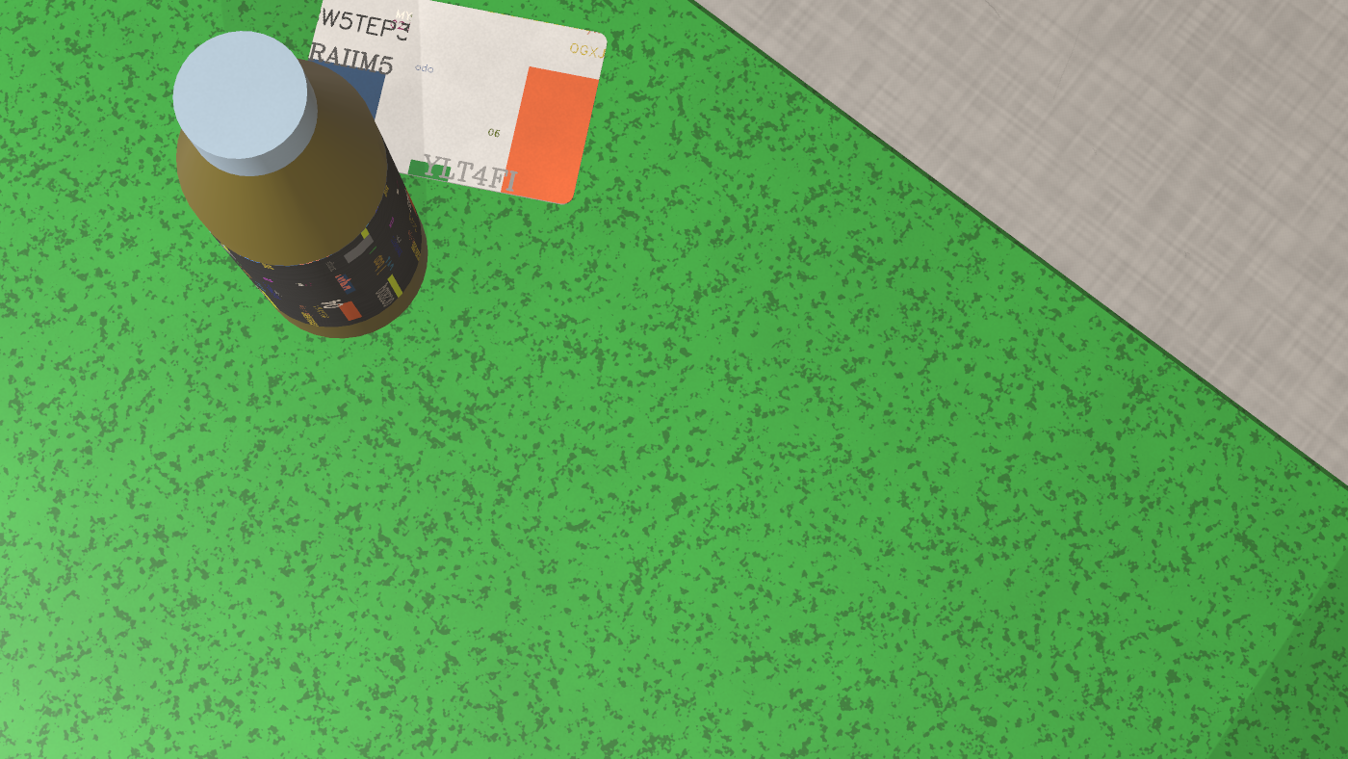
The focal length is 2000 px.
Operator: Estimate the camera's range to the card near (x=469, y=91).
Robot: 0.591 m
Operator: How far away does the spot at (x=473, y=464) sit from the point where this was shot?
Robot: 0.569 m
Operator: If I'm looking through this camera, how far away is the bottle near (x=297, y=185)?
Robot: 0.466 m
